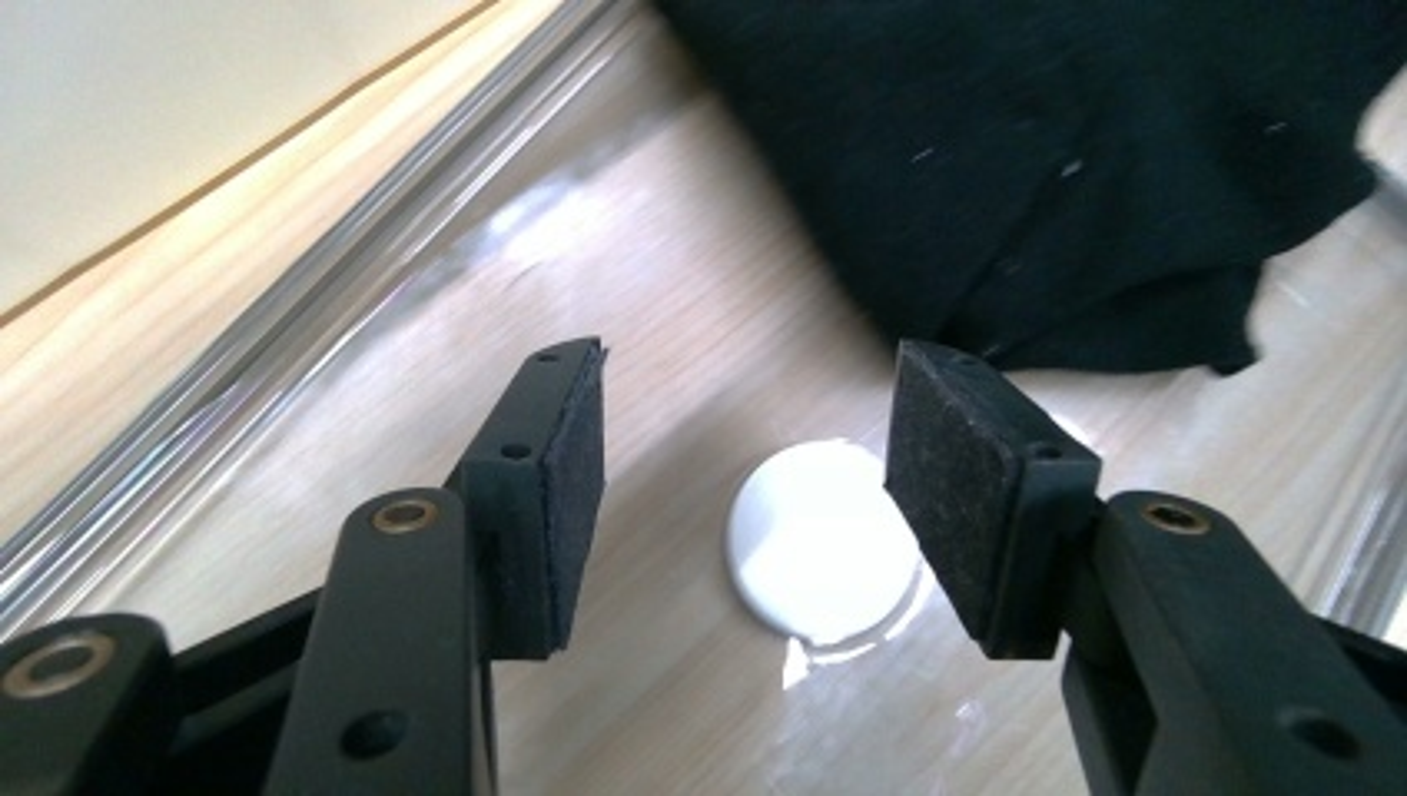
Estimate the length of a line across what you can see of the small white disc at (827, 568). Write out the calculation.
True size ≈ 4.1 cm
Endpoints: (777, 456), (865, 653)
Size in the image = √((865 - 777)² + (653 - 456)²) = 216 px
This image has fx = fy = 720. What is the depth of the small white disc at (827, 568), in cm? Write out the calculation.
Distance from the camera = focal length · true size / size in the image = 720 · 4.1 / 216 = 13.7 cm
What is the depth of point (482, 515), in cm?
7.2
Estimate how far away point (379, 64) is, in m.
0.13
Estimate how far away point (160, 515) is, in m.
0.12
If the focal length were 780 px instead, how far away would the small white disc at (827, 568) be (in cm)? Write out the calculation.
Distance from the camera = focal length · true size / size in the image = 780 · 4.1 / 216 = 14.8 cm
